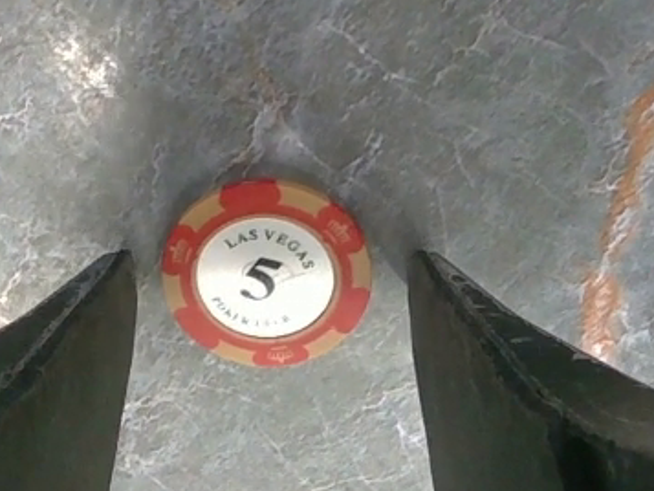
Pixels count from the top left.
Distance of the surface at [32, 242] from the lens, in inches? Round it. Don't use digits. Six inches
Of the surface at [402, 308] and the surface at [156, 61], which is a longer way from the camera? The surface at [402, 308]
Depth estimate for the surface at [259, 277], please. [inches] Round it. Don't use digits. Six inches
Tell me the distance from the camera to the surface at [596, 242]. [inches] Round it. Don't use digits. Six inches
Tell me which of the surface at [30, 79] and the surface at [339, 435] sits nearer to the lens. The surface at [30, 79]
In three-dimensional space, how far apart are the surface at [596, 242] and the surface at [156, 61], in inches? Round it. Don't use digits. Three inches
